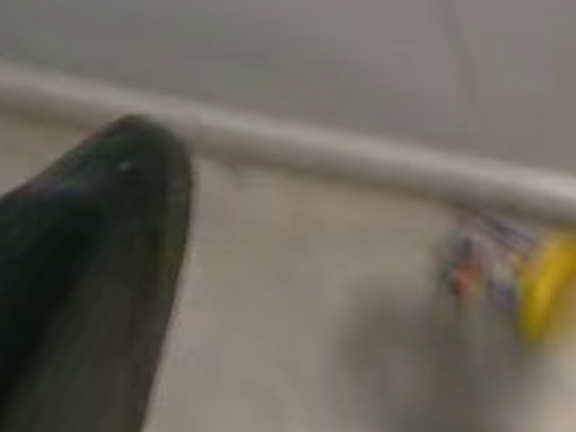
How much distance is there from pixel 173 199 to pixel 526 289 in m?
0.58

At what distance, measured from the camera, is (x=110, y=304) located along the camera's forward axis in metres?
0.08

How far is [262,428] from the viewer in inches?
27.63

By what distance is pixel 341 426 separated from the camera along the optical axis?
2.243 ft

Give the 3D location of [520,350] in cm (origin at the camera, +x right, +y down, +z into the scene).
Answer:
(17.3, 9.9, 65.5)

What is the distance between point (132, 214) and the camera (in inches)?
3.31

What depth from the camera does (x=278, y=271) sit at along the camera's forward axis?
729 millimetres

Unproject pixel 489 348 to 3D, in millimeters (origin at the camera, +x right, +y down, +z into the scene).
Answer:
(151, 98, 662)

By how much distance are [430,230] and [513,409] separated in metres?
0.15

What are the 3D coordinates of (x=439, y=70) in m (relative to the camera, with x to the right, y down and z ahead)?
(0.083, -0.080, 0.474)

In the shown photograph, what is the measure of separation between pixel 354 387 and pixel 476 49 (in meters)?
0.33

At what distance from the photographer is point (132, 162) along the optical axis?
0.293 ft

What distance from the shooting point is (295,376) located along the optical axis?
704 mm

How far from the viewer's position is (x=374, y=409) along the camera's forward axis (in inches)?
26.73

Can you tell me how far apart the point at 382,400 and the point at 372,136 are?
0.21m

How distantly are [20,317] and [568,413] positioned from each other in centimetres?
62.4

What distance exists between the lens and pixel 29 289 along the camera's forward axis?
69mm
